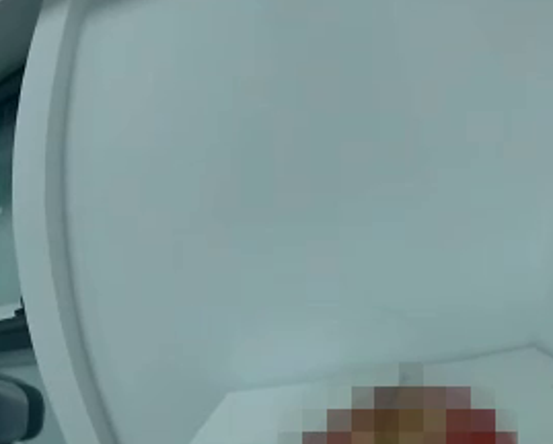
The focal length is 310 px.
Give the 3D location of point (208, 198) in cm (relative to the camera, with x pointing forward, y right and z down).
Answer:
(58.1, -11.7, -4.1)

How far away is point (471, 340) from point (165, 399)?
0.616 meters

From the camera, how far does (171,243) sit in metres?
0.591

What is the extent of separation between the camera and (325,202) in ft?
1.772

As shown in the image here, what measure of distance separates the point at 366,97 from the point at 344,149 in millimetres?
103

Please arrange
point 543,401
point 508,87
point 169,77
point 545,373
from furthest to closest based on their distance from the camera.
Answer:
1. point 169,77
2. point 508,87
3. point 545,373
4. point 543,401

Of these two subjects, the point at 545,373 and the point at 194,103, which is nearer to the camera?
the point at 545,373

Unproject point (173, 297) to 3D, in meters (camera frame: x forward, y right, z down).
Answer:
(0.585, -0.190, 0.127)

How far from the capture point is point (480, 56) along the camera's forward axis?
1.661ft

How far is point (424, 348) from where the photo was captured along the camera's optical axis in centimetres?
48.6

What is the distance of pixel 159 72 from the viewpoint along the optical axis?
2.047 ft

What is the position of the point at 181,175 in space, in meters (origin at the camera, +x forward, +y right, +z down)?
(0.595, -0.167, -0.082)

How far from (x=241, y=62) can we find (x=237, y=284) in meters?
0.393

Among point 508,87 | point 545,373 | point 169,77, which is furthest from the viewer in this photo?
point 169,77

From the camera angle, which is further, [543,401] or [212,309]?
[212,309]

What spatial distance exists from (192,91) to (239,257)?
1.028 ft

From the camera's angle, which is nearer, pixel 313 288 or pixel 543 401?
pixel 543 401

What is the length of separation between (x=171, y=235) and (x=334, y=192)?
29.4 centimetres

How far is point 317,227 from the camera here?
540 mm

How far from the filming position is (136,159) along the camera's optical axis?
2.027 ft

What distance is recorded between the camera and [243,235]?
1.851ft

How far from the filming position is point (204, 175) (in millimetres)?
586

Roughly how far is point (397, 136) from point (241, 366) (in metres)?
0.497
